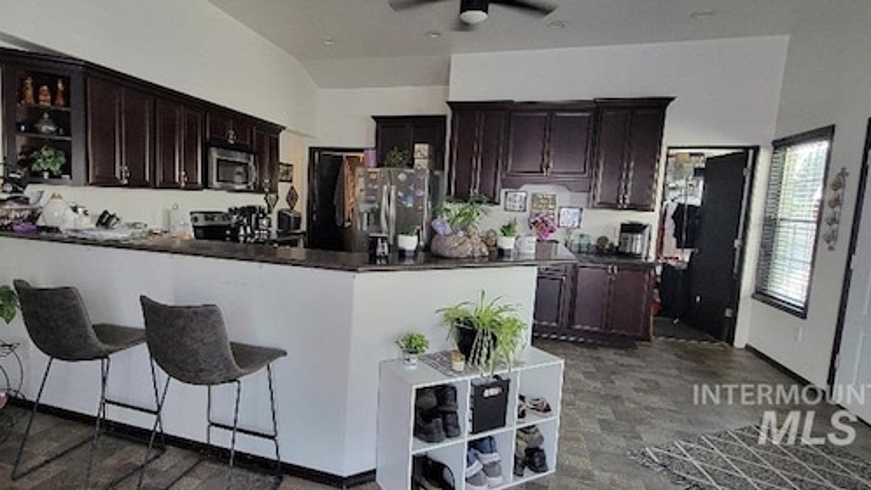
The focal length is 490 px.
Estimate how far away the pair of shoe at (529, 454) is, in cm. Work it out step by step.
Edges: (533, 425), (533, 474)
Real size across the view: about 24.8 cm
Apparent size = 474 - 425 = 49 px
Distance = focal length * real size / apparent size = 490 * 24.8 / 49 = 248.0 cm
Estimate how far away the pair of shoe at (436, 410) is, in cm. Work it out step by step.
Edges: (437, 385), (436, 442)
Real size across the view: about 26.4 cm
Apparent size = sqrt((437 - 436)^2 + (442 - 385)^2) = 57 px
Distance = focal length * real size / apparent size = 490 * 26.4 / 57 = 226.9 cm
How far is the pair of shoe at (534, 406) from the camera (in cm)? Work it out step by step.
Edges: (517, 408), (552, 408)
Real size across the view: about 18.1 cm
Apparent size = 552 - 517 = 35 px
Distance = focal length * real size / apparent size = 490 * 18.1 / 35 = 253.4 cm
